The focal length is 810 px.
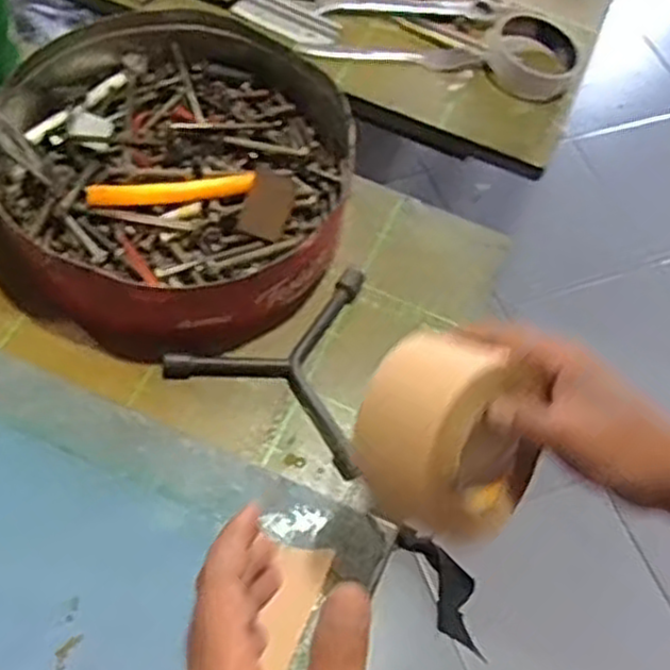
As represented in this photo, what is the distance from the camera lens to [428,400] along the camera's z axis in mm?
373

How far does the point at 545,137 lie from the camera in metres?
0.739

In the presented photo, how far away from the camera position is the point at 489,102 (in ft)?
2.408

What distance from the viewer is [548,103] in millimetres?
748

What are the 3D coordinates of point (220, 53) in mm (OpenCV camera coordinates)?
(-96, -235, 676)

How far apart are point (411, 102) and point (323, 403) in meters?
0.319

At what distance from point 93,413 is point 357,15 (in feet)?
1.553

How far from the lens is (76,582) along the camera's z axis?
0.455m

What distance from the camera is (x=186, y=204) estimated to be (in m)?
0.596

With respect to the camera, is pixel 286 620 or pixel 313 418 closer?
pixel 286 620

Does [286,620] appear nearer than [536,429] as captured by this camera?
No

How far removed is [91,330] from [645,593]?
1.201 m

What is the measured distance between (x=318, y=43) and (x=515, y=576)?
3.402 ft

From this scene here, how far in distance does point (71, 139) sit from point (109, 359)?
19.0 centimetres

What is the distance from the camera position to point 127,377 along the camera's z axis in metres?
0.553

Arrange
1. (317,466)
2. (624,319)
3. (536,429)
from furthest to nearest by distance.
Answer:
(624,319), (317,466), (536,429)

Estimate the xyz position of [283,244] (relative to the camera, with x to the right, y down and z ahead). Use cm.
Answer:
(-3.9, -6.9, 61.2)

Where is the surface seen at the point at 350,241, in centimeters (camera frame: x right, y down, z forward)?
(1.2, -7.4, 64.9)

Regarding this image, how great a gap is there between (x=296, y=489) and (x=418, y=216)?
267 mm

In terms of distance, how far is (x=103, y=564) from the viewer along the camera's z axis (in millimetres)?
462

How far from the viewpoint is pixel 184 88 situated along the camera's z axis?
2.132 feet

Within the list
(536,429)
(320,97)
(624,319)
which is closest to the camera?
(536,429)

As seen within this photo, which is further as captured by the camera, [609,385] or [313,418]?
[313,418]
